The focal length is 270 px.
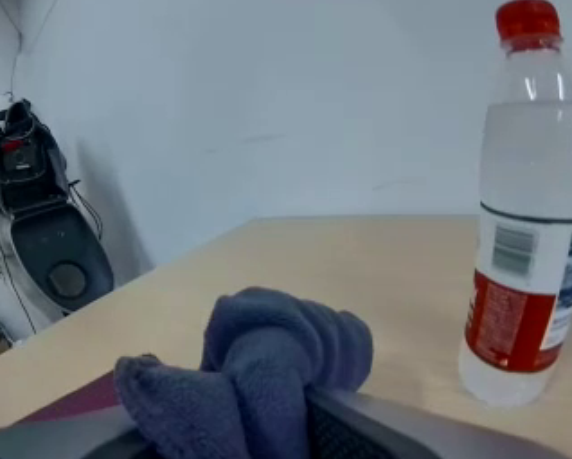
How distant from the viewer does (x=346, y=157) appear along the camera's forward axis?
2.037ft

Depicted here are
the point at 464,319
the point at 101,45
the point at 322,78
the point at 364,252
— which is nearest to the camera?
the point at 464,319

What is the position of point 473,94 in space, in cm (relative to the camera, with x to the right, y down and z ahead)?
(36.4, -26.5, 45.1)

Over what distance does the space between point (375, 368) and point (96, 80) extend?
1461 millimetres

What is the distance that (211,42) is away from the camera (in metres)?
0.692

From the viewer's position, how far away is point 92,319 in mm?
335

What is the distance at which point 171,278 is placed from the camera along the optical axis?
0.448 metres

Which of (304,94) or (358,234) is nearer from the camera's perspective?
(358,234)

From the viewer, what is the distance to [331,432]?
74 mm

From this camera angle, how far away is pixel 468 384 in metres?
0.155

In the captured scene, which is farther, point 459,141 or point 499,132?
point 459,141

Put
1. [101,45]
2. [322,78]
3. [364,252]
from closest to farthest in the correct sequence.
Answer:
1. [364,252]
2. [322,78]
3. [101,45]

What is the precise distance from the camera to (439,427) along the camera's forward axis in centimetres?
6.3

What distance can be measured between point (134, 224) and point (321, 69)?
3.296ft

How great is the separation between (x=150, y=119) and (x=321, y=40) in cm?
66.7

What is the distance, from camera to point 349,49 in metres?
0.540

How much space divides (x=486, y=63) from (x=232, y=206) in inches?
28.38

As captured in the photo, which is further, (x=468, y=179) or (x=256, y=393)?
(x=468, y=179)

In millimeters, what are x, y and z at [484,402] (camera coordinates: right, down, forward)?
(138, 113, 142)

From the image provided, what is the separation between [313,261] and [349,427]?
0.356 metres

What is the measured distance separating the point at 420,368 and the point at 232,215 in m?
0.716

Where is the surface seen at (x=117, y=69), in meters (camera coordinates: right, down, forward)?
(-0.666, -0.669, 0.912)

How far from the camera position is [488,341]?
0.134 meters
